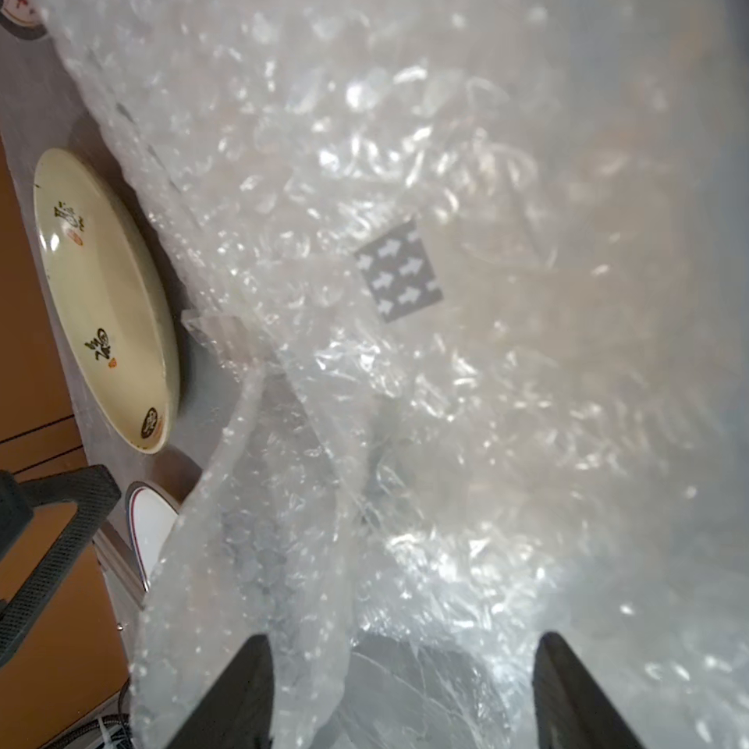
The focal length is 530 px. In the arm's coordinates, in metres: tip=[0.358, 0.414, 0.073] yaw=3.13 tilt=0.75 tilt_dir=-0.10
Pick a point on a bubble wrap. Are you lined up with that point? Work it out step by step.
Bubble wrap: pixel (599, 445)
Where the gripper would land if lowered straight down: (559, 514)
Offset right in the image ≈ 0.007 m
Offset up in the image ≈ 0.023 m
Image right, in the arm's axes = (cos(yaw), sin(yaw)) = (cos(3.13), sin(3.13)) = (-1.000, 0.012)
Image up, in the arm's axes = (-sin(yaw), cos(yaw)) = (-0.012, -1.000)
Move = offset right · image right + offset up · image up = 0.007 · (-1.000, 0.012) + 0.023 · (-0.012, -1.000) = (-0.007, -0.023) m
New position = tip + move = (0.358, 0.414) + (-0.007, -0.023) = (0.351, 0.391) m
Length of the move = √((-0.007)² + (-0.023)²) = 0.024 m
Lined up (within 0.02 m)? 0.024 ≥ 0.02, so no
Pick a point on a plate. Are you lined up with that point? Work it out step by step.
Plate: pixel (94, 253)
Where the gripper would land if lowered straight down: (559, 514)
Offset right in the image ≈ -0.294 m
Offset up in the image ≈ 0.020 m
Image right, in the arm's axes = (cos(yaw), sin(yaw)) = (cos(3.13), sin(3.13)) = (-1.000, 0.012)
Image up, in the arm's axes = (-sin(yaw), cos(yaw)) = (-0.012, -1.000)
Move = offset right · image right + offset up · image up = -0.294 · (-1.000, 0.012) + 0.020 · (-0.012, -1.000) = (0.294, -0.024) m
New position = tip + move = (0.358, 0.414) + (0.294, -0.024) = (0.652, 0.390) m
Length of the move = √(0.294² + (-0.024)²) = 0.295 m
Lined up (within 0.02 m)? 0.295 ≥ 0.02, so no
